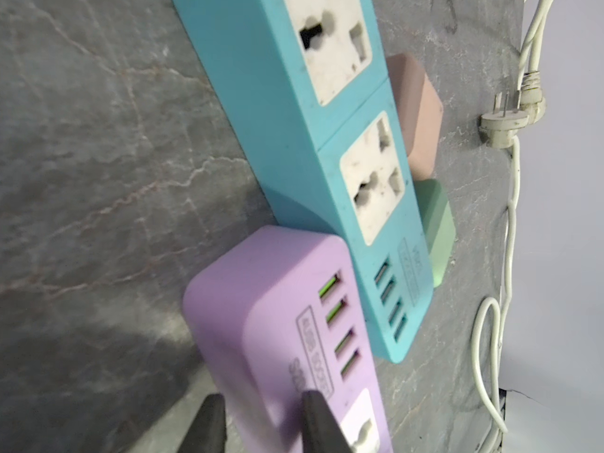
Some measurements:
Depth estimate for the spot at pixel <390, 308>, please. Tell me briefly.
Answer: 5.3 inches.
Find the difference in distance from the camera, the spot at pixel <546, 327> versus the spot at pixel <123, 149>. Answer in a sentence.
Answer: That's about 15.8 inches.
What's the straight distance from the spot at pixel <195, 105> over to the spot at pixel <6, 426>? Tell me briefly.
Answer: Looks like 3.6 inches.
Do you think the spot at pixel <6, 426> or the spot at pixel <195, 105> is closer to the camera? Tell me briefly.
Answer: the spot at pixel <6, 426>
Find the depth of the spot at pixel <510, 100>. Tell me briefly.
Answer: Close to 15.4 inches.
